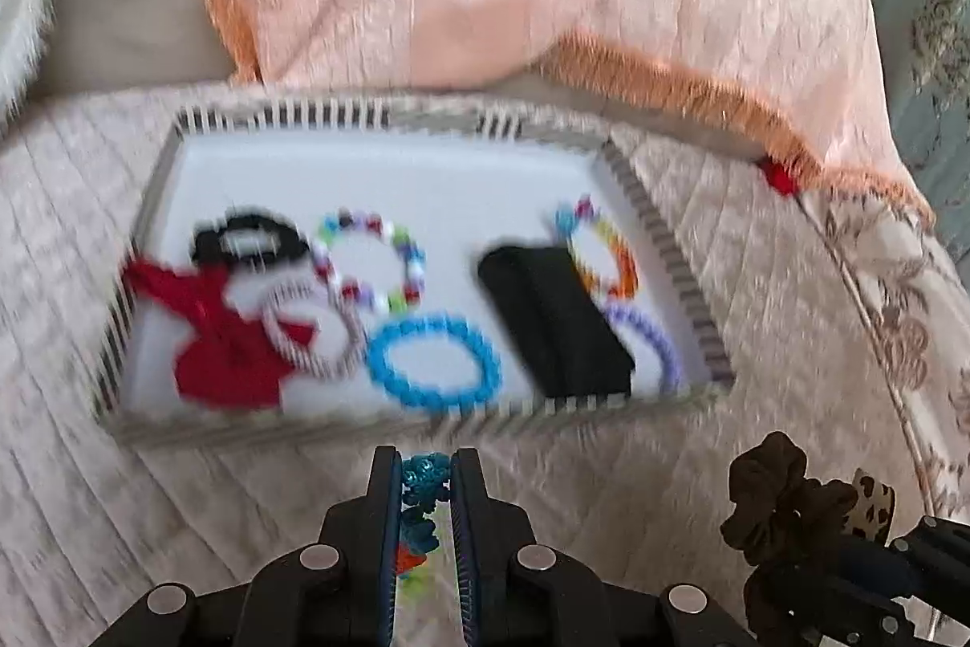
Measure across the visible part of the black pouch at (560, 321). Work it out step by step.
True size ≈ 5.0 cm
Endpoints: (515, 349), (593, 302)
Apparent size = √((593 - 515)² + (349 - 302)²) = 91 px
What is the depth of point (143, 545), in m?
0.182
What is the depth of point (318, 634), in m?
0.067
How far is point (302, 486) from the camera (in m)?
0.214
